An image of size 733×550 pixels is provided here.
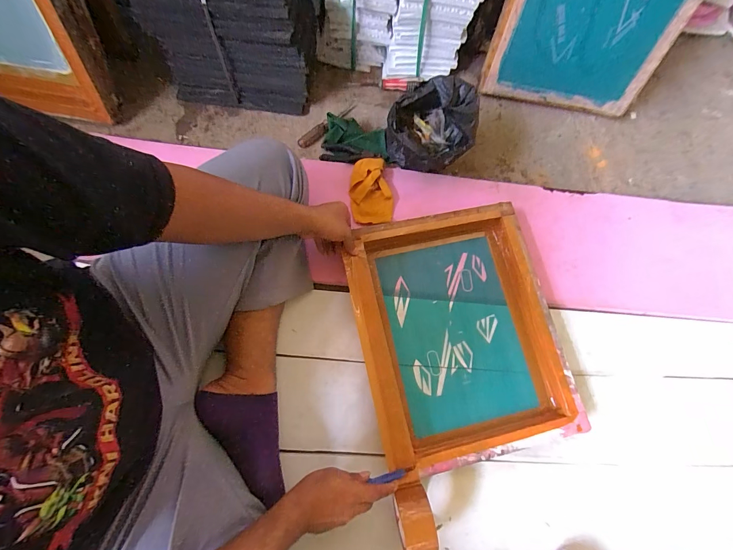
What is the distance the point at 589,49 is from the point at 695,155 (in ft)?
1.237

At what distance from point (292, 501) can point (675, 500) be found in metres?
0.686

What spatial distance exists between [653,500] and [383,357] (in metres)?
0.547

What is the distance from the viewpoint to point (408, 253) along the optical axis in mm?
699

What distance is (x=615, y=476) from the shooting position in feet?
1.989

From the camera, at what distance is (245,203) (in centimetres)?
46.2

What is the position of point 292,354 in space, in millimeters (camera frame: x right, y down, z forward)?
(-139, 150, 628)

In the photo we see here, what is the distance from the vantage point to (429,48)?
2.464ft

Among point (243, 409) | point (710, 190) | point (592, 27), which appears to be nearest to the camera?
point (243, 409)

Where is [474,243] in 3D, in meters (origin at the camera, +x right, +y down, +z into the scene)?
(0.231, -0.067, 0.711)

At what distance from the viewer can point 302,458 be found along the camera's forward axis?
23.10 inches

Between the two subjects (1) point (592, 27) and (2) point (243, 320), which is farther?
(1) point (592, 27)

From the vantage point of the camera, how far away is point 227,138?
742 mm

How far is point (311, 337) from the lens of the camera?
642 millimetres

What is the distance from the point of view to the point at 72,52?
620 millimetres

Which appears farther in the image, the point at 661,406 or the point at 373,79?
the point at 373,79

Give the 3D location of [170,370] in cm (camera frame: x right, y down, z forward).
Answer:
(-28.0, 13.7, 47.7)

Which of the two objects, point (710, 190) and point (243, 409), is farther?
point (710, 190)

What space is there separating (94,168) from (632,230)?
94.2 cm

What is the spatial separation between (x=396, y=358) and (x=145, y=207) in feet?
1.550

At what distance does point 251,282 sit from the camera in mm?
552

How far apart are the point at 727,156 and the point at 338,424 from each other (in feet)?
3.585

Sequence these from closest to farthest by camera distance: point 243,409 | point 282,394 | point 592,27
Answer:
point 243,409, point 282,394, point 592,27
